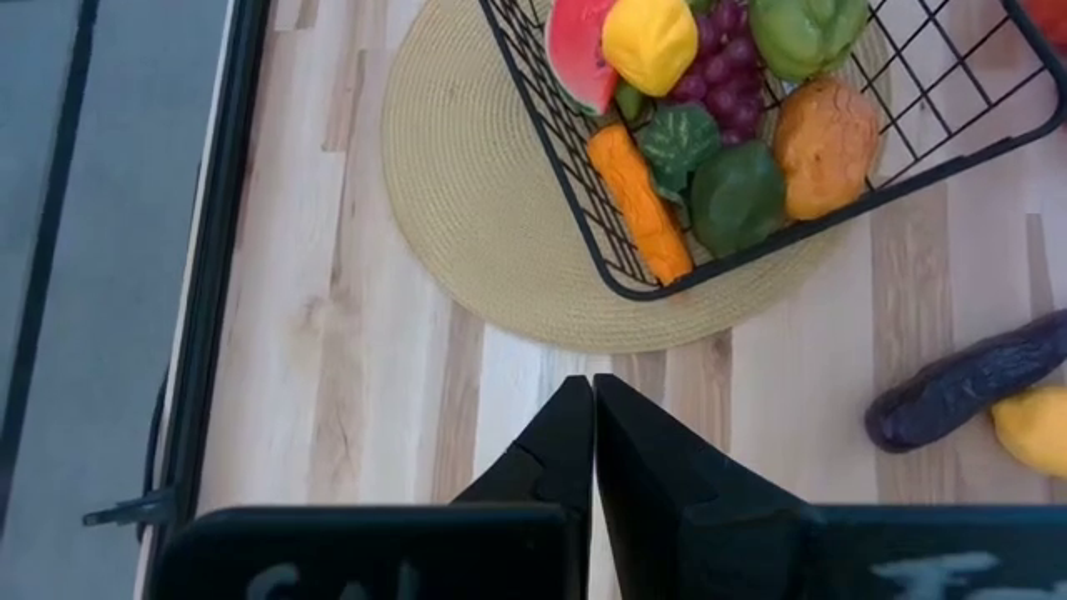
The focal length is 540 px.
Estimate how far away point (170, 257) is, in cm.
150.3
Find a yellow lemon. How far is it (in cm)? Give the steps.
Location: (1031, 414)
Edges: (1029, 390), (1029, 465)
Span in the image = 465 - 390 = 75 px
Actual span: about 4.2 cm
Distance from the camera = focal length * actual span / span in the image = 540 * 4.2 / 75 = 30.2 cm
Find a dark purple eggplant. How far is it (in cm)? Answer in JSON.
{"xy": [917, 414], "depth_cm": 31.0}
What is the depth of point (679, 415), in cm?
36.5
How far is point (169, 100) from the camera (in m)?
1.58
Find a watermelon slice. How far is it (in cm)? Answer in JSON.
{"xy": [587, 77], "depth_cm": 35.8}
